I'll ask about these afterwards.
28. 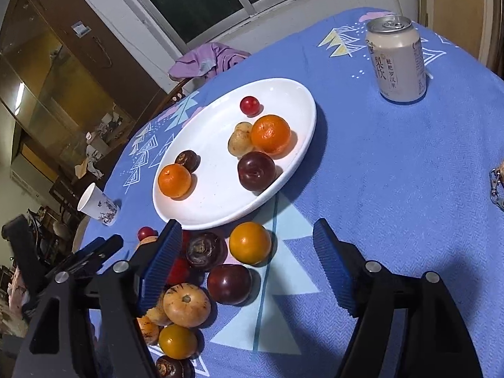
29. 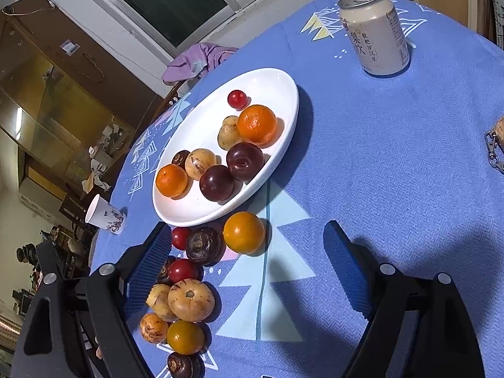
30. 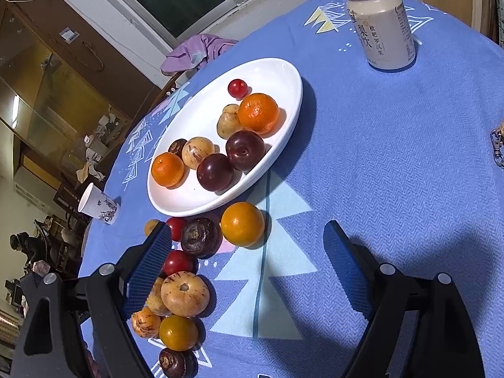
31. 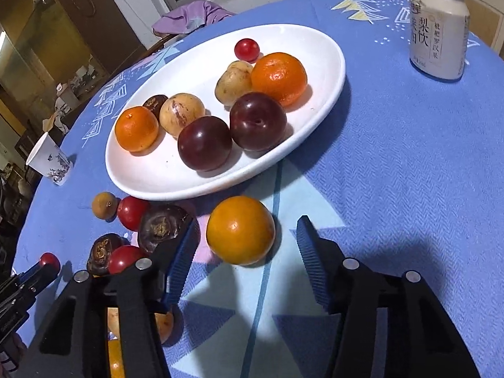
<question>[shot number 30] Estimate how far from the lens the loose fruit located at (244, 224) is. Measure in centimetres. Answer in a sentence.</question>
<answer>The distance between the lens and the loose fruit located at (244, 224) is 17.2 centimetres.</answer>
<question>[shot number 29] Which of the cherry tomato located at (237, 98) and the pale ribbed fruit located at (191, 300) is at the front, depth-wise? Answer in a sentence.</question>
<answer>Looking at the cherry tomato located at (237, 98) and the pale ribbed fruit located at (191, 300), what sits nearer the lens is the pale ribbed fruit.</answer>
